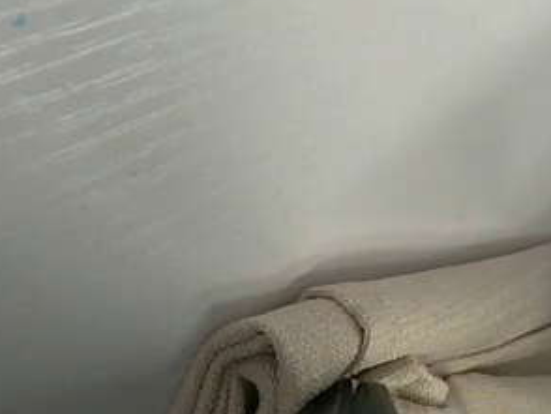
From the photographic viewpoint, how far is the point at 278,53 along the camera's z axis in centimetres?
9.4

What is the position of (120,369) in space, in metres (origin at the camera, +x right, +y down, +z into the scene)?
(-0.023, 0.024, 0.109)

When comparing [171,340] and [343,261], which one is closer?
[171,340]

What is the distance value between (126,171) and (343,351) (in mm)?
56

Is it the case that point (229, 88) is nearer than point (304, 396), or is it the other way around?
point (229, 88)

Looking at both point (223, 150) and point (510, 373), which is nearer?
point (223, 150)

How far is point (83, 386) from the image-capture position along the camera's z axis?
105 millimetres

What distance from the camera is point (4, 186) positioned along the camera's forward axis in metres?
0.078

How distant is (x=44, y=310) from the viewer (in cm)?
9.2

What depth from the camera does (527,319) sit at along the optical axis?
194 mm

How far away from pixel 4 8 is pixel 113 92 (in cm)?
1.5

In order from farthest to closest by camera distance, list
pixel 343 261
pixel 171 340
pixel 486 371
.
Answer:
pixel 486 371 → pixel 343 261 → pixel 171 340

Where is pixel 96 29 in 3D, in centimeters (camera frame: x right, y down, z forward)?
(-1.7, -1.7, 7.6)

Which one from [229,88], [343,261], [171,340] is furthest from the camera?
[343,261]

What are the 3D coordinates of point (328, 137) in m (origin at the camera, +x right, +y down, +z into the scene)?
(0.008, -0.010, 0.111)

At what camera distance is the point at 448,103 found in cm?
13.1

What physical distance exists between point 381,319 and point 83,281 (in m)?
0.061

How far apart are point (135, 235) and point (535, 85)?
0.313 ft

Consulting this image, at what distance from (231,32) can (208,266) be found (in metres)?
0.036

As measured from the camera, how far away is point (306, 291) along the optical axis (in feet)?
0.433

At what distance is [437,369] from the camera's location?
0.541 ft

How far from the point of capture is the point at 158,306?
0.350ft
